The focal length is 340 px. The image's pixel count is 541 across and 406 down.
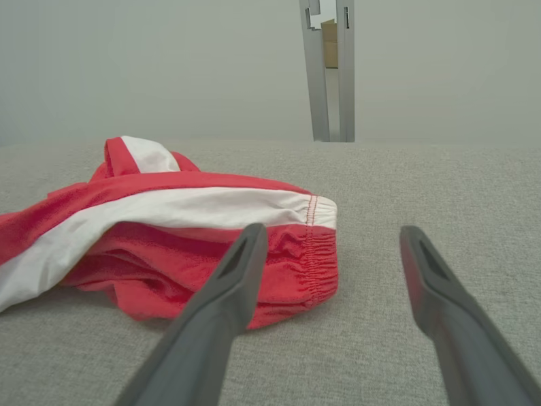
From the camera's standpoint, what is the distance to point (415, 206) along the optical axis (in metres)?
0.277

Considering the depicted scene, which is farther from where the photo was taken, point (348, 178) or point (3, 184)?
point (3, 184)

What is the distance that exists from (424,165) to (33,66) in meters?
0.951

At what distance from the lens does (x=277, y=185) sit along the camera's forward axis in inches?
8.35

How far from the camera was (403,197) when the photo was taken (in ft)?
0.953

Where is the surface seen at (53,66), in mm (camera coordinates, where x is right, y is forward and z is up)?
(-510, 863, 324)

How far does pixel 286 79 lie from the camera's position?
70.7 centimetres

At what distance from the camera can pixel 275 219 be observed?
0.202m

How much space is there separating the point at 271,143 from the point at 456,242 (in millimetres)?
283

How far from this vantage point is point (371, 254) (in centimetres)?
23.8

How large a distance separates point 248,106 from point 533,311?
683 millimetres

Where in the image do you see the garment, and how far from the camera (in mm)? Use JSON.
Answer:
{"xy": [124, 235], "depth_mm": 203}

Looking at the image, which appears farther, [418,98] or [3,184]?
[418,98]

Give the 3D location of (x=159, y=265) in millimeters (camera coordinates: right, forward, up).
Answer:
(-62, 200, -35)

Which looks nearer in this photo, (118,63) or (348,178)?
(348,178)

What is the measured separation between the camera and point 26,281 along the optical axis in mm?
235

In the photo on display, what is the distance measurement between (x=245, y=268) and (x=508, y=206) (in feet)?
0.890

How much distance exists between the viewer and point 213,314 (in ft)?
0.254
